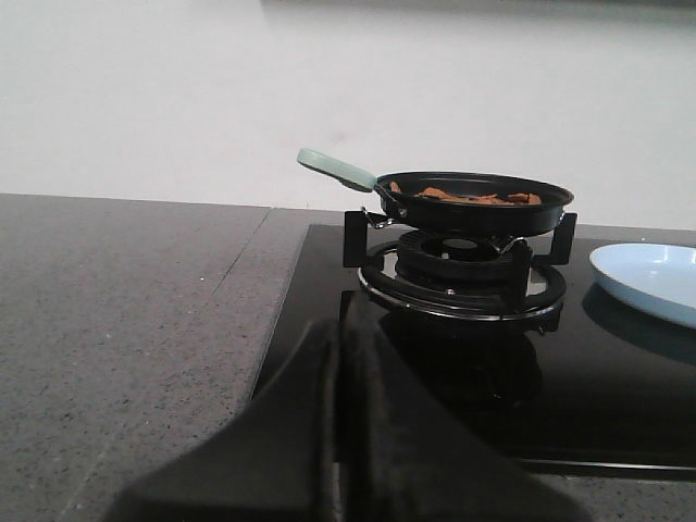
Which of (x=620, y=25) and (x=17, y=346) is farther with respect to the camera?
(x=620, y=25)

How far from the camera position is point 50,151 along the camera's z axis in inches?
28.70

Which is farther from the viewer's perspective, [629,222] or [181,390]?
[629,222]

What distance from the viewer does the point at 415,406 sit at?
82 mm

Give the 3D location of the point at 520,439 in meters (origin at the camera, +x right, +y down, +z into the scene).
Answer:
(0.086, 0.102, 0.269)

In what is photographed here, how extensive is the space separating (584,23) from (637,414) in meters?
0.536

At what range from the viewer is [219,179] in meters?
0.737

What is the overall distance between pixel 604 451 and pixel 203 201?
605 millimetres

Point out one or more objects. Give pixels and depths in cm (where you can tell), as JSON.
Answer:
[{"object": "pale green handle", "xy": [336, 170], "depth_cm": 37.9}, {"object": "grey stone worktop", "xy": [121, 317], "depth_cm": 39.0}, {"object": "frying pan", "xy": [474, 200]}]

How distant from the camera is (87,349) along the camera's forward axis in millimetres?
343

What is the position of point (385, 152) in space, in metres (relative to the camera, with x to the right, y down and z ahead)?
(0.050, -0.114, 0.722)

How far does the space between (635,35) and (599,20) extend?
50mm

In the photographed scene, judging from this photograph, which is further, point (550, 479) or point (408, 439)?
point (550, 479)

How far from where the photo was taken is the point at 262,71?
693 mm

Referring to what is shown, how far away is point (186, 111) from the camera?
27.94 inches

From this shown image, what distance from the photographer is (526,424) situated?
28.1cm

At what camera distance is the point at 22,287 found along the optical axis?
1.428 ft

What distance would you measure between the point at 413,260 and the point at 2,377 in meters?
0.294
